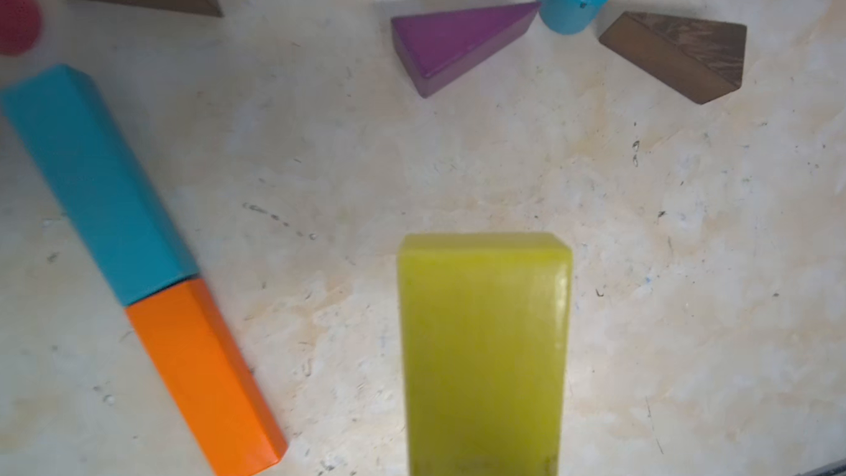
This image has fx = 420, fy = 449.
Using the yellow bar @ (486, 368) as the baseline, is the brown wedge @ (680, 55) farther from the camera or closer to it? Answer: farther
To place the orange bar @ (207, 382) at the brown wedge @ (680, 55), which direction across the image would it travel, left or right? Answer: right
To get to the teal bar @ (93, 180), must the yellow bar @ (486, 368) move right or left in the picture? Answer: left
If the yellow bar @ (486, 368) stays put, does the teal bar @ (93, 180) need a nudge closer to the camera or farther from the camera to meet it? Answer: closer
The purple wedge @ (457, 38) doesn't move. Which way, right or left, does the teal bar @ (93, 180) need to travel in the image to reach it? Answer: right
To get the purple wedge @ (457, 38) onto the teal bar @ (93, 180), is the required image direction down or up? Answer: down
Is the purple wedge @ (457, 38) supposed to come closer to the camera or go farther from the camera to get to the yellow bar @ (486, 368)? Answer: closer
